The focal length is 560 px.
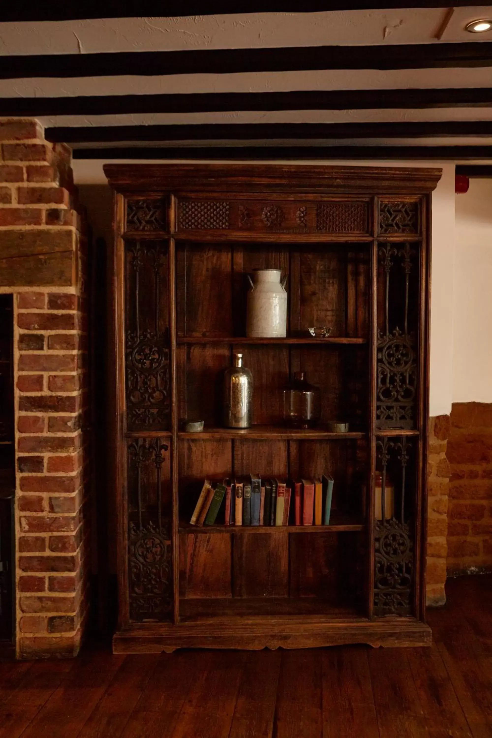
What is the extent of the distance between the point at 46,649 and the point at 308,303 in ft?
6.82

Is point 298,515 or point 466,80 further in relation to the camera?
point 298,515

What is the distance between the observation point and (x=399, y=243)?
270cm

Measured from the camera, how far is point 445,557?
3.05 meters

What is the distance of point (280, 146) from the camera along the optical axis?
9.29ft

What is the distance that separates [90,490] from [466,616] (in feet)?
6.83

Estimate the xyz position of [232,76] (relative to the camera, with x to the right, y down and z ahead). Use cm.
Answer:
(-5, -111, 213)

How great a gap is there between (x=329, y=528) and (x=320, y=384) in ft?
2.37

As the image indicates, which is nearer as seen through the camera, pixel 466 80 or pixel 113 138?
pixel 466 80

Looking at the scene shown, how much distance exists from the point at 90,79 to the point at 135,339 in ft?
3.52

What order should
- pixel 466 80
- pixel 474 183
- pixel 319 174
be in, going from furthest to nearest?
pixel 474 183 > pixel 319 174 > pixel 466 80

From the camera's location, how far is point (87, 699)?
229 cm

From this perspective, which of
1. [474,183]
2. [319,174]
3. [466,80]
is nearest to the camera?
[466,80]

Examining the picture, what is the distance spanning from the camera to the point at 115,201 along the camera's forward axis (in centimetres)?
255

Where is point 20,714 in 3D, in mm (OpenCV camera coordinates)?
(-884, 1351, 2203)

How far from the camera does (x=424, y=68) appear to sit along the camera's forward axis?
2.01 meters

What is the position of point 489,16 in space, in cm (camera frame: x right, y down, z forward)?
(75, -108, 173)

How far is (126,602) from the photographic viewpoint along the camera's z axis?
2.65m

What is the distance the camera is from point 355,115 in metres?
2.48

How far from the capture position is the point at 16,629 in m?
2.59

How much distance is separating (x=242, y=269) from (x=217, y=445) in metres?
0.92

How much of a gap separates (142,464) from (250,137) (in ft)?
5.40

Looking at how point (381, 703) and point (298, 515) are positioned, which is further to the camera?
point (298, 515)
